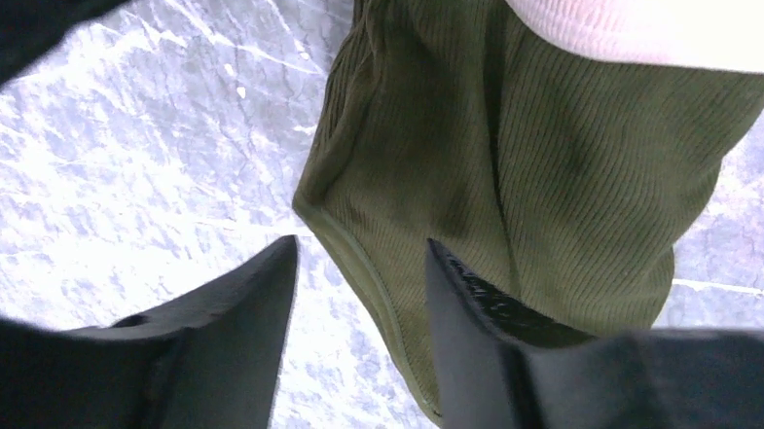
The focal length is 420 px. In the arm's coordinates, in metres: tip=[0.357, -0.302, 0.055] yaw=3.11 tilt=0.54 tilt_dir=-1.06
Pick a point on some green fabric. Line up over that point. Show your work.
Green fabric: pixel (512, 149)
Spot straight below the gripper: (381, 217)
Error right in the picture ~ 0.046 m
Error up in the picture ~ 0.037 m
Picture right, in the arm's axes = (cos(yaw), sin(yaw)) = (cos(3.11), sin(3.11)) = (-1.000, 0.032)
Picture up, in the arm's axes = (-sin(yaw), cos(yaw)) = (-0.032, -1.000)
Move = error right * picture right + error up * picture up = 0.046 * (-1.000, 0.032) + 0.037 * (-0.032, -1.000) = (-0.047, -0.036) m
Target = tip + move = (0.357, -0.302) + (-0.047, -0.036) = (0.310, -0.338) m
Distance to move = sqrt((-0.047)**2 + (-0.036)**2) = 0.059 m
Lined up already (within 0.02 m)? 0.059 >= 0.02, so no
